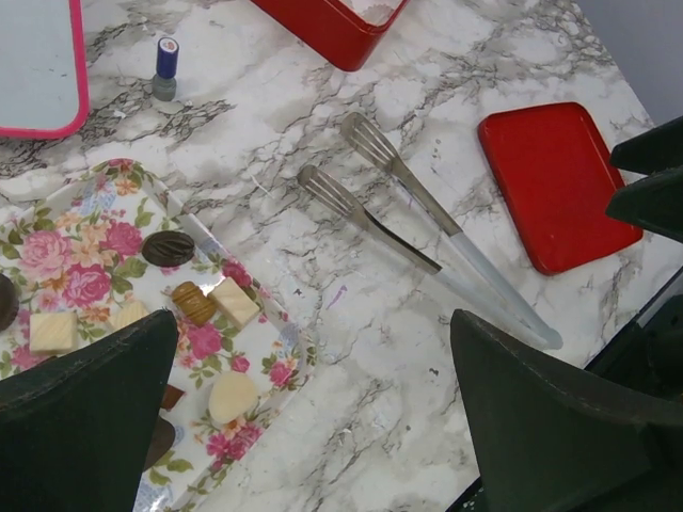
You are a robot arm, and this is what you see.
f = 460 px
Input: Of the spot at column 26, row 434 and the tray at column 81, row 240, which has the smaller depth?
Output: the spot at column 26, row 434
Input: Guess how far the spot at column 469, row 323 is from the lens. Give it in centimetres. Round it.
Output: about 13cm
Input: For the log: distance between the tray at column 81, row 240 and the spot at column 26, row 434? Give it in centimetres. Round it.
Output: about 27cm
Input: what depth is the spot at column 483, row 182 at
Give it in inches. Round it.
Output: about 19in
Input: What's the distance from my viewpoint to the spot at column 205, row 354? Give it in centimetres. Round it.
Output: about 32cm
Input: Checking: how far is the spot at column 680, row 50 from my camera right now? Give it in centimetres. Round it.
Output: about 62cm
